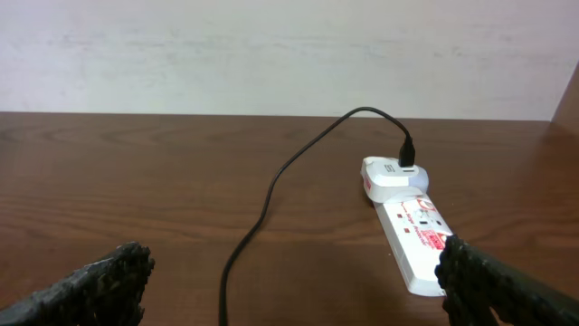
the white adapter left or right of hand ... right
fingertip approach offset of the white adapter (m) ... 0.166
